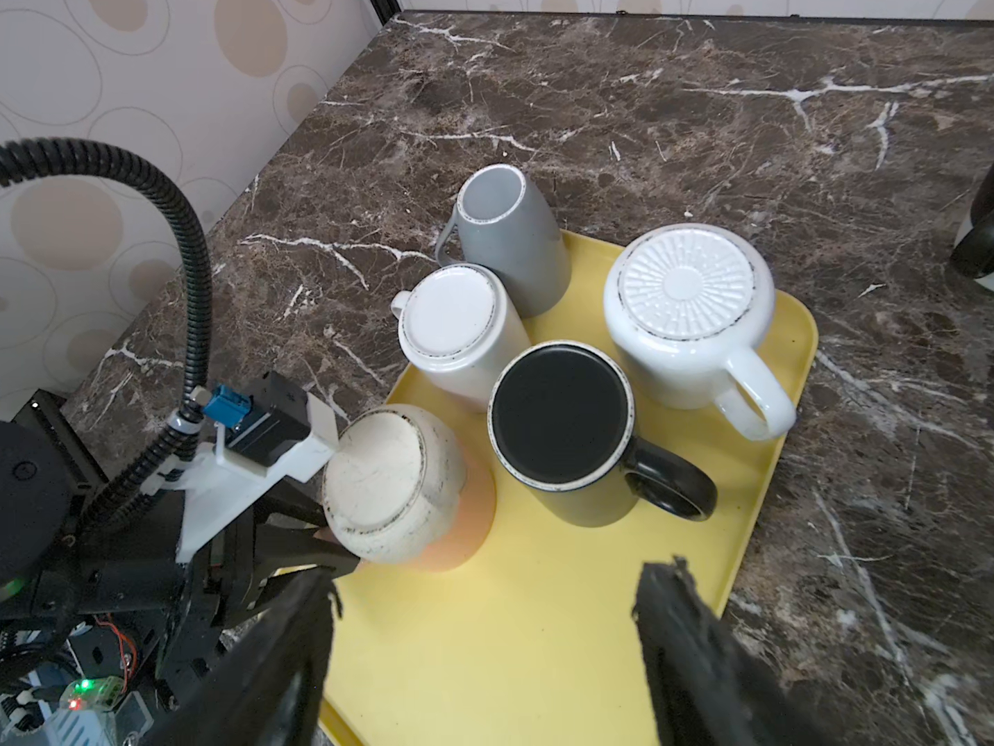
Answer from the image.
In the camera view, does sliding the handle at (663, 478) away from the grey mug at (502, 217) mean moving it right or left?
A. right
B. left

A. right

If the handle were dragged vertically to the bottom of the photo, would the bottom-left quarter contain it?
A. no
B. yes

A. no

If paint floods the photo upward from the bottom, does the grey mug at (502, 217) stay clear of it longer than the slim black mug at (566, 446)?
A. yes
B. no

A. yes

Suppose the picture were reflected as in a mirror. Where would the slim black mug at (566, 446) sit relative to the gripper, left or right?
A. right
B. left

B. left

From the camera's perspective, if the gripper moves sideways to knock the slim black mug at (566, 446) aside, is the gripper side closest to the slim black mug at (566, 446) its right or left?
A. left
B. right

B. right

